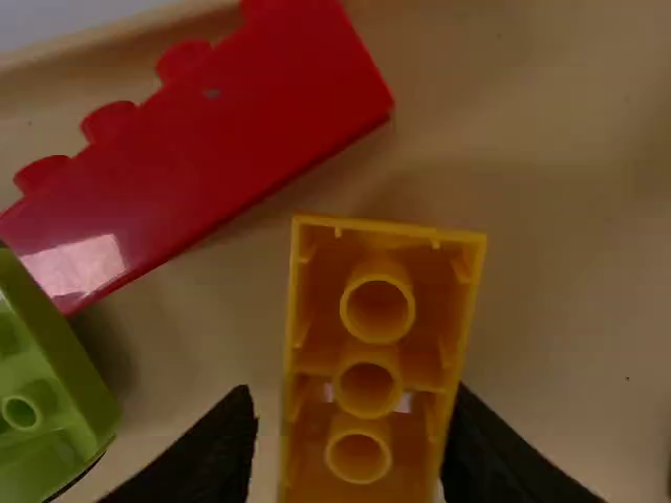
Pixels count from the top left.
Q: Suppose the red brick near (242,126) is pushed on its right side, camera view. Does it slide toward the green brick near (52,388)?
A: Yes.
Q: From the camera's view, the space between the green brick near (52,388) and the red brick near (242,126) lies on which side of the red brick near (242,126), right or left?
A: Left.
